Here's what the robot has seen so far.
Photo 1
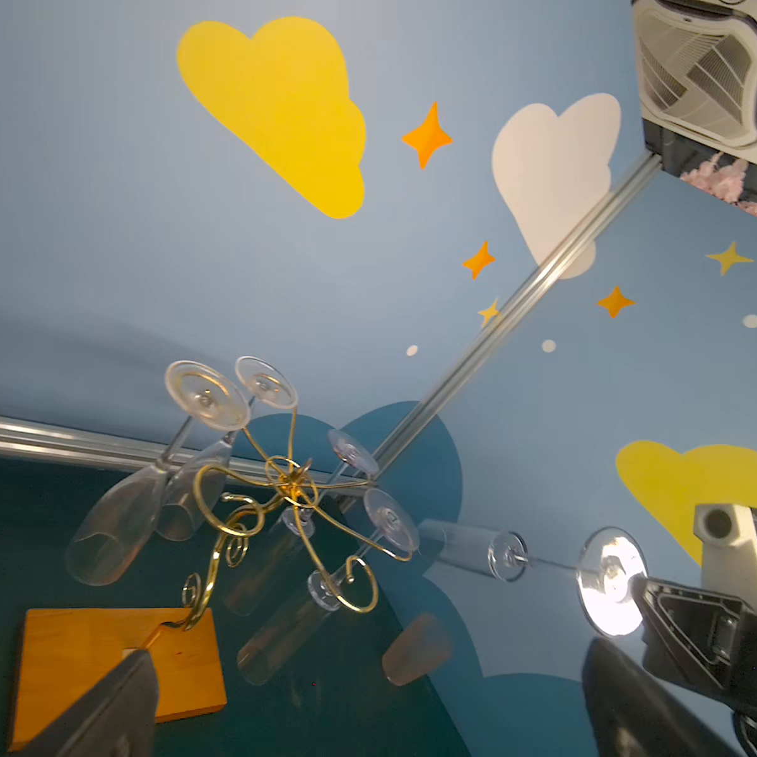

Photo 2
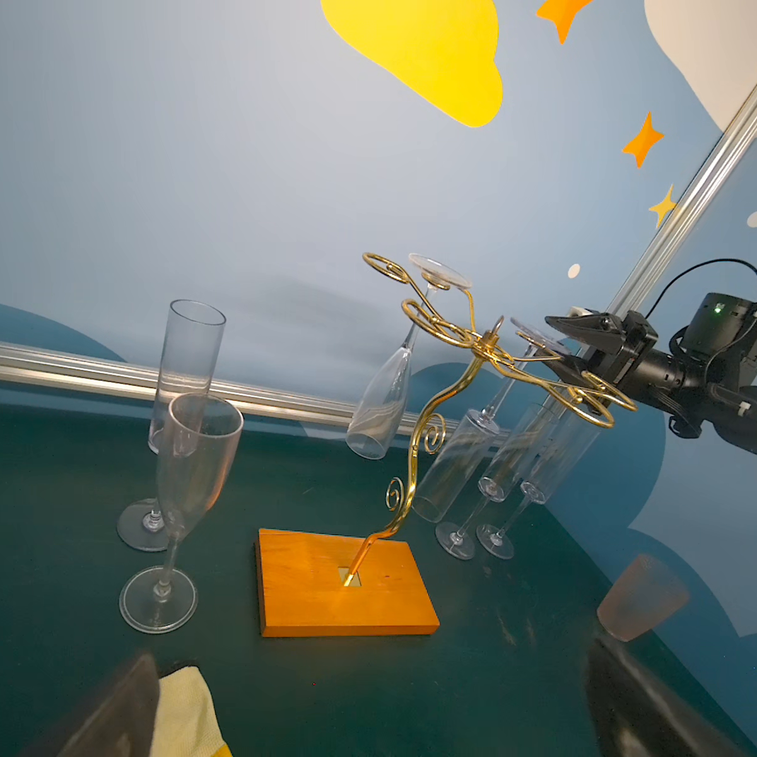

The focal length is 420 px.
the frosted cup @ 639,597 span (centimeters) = 12.8
